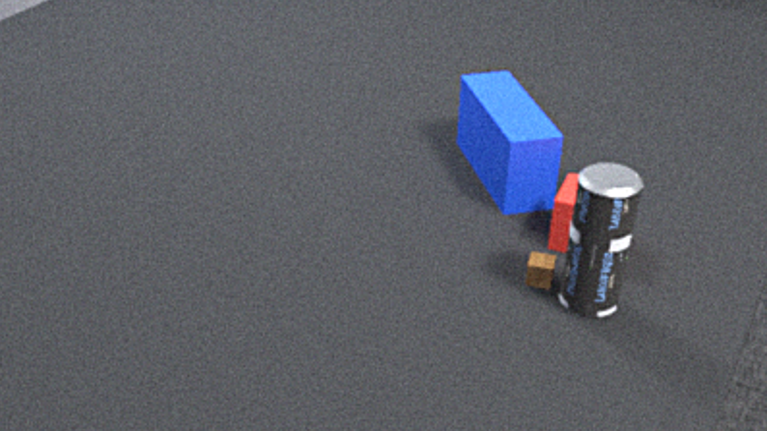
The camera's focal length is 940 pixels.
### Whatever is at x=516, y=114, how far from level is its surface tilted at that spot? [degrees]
0

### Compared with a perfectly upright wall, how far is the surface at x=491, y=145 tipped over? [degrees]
0

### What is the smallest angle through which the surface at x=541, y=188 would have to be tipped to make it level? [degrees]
90

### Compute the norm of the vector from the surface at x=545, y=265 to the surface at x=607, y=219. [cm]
11

